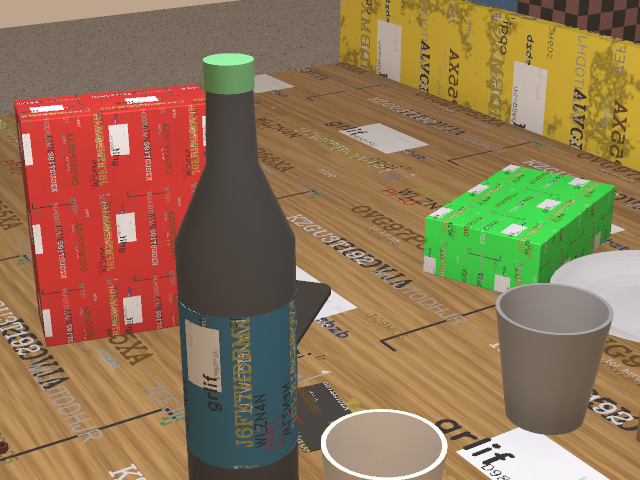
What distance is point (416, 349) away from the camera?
3.063ft

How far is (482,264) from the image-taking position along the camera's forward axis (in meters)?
1.036

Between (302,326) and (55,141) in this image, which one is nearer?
(55,141)

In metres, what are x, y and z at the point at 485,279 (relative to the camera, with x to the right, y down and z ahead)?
(0.158, 0.038, 1.040)

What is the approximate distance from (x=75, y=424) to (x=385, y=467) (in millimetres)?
280

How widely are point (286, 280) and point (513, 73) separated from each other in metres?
0.922

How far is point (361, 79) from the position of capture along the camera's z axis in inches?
69.39

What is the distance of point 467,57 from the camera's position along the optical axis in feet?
5.208

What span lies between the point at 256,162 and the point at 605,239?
59.7 cm

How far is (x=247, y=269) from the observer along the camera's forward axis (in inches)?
25.61

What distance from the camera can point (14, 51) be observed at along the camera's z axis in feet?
15.022

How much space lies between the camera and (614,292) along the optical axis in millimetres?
1026

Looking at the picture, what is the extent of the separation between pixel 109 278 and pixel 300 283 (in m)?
0.192

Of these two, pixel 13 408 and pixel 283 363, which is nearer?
pixel 283 363

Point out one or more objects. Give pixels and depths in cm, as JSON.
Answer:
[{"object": "cup", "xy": [550, 360], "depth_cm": 77.7}, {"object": "box", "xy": [109, 205], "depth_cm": 91.0}]

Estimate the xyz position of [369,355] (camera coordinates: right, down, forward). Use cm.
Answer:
(4.2, 9.8, 92.4)

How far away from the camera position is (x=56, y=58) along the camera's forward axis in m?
4.462

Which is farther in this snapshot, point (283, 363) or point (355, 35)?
point (355, 35)
